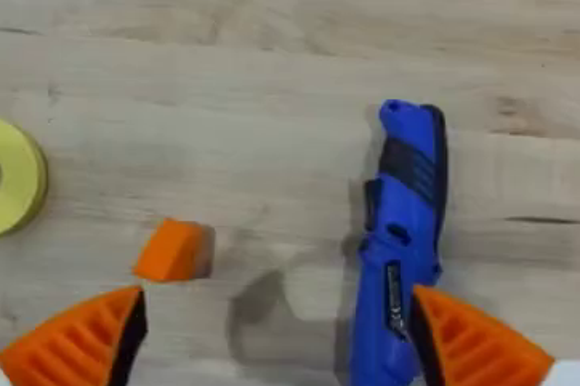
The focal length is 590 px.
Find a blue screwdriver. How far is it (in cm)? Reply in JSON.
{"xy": [407, 189], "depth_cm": 37.5}
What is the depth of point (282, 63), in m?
0.418
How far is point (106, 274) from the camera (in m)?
0.425
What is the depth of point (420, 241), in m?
0.373
